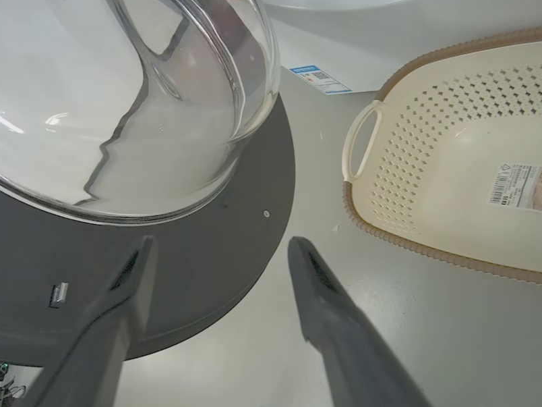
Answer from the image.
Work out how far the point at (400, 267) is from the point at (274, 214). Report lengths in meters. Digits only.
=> 0.29
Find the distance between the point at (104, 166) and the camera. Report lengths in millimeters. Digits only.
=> 211
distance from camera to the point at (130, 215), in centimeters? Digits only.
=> 23
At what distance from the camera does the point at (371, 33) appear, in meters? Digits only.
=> 0.46
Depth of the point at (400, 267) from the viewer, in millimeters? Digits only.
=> 538
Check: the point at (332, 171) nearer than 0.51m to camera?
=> nope
